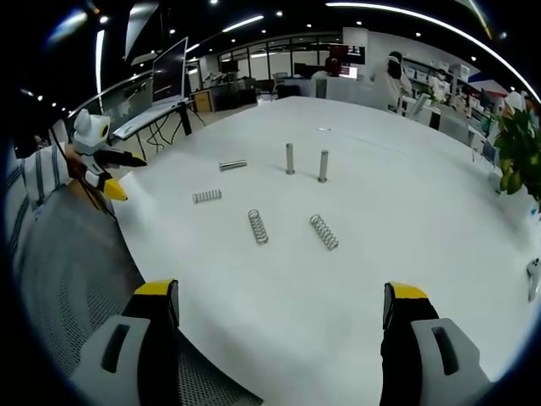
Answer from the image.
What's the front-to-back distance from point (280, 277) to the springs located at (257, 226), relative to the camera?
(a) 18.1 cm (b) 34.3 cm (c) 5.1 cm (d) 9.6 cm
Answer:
(c)
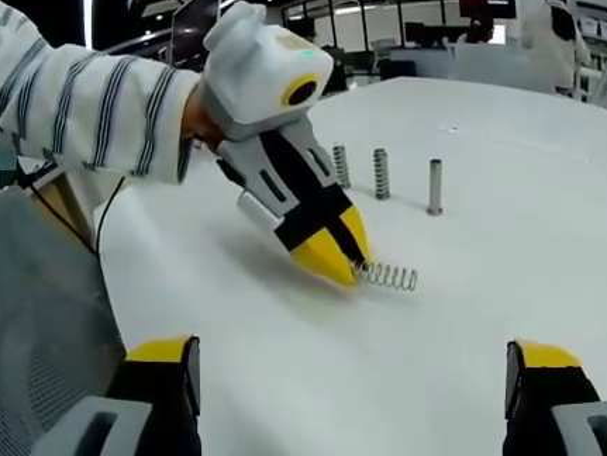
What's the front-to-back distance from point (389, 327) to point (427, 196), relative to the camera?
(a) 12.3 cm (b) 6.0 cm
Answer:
(a)
